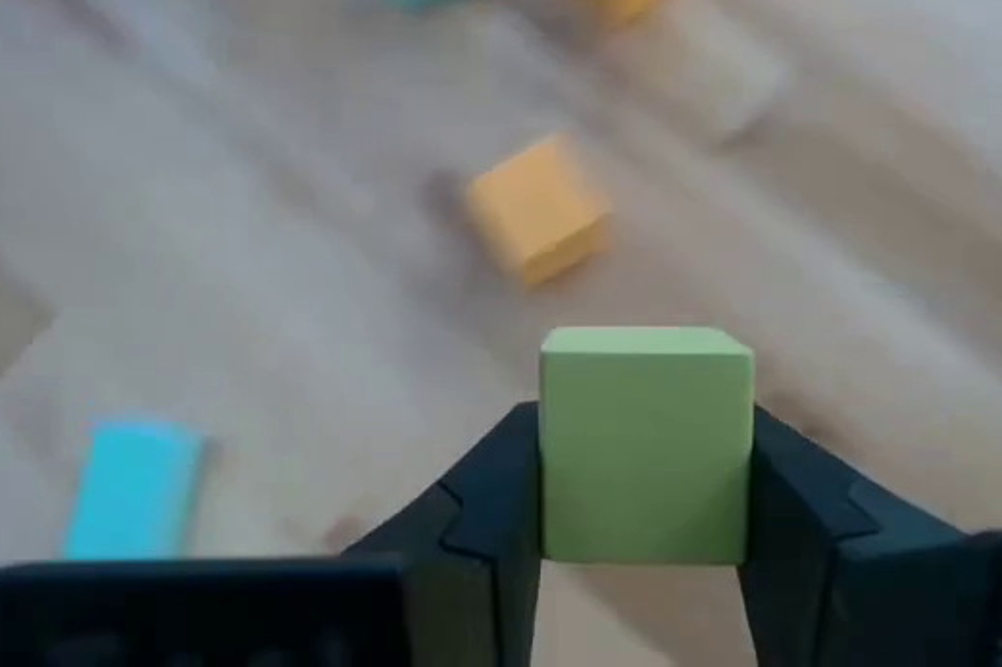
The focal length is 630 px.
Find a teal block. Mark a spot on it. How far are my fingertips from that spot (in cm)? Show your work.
Where the fingertips would meet: at (628, 430), depth ≈ 10.9 cm
Teal block: at (143, 462), depth ≈ 19.4 cm
Forward = object depth − fingertip depth = 19.4 − 10.9 = 8.5 cm
Right of the fingertips ≈ -14.4 cm
Down from the fingertips ≈ 2.5 cm
Distance = √(forward² + right² + down²) = √(8.5² + (-14.4)² + 2.5²) = 16.9 cm
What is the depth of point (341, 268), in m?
0.214
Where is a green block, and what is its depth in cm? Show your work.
Position in the image: (647, 387)
Opposite edges: (541, 446), (751, 446)
Size in pixels = 751 − 541 = 210 px
Actual size ≈ 2.9 cm
Distance from the camera = focal length × actual size / size in pixels = 630 × 2.9 / 210 = 8.7 cm
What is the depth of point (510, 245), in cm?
18.0
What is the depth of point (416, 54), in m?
0.225
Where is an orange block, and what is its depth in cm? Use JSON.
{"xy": [537, 202], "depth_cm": 18.1}
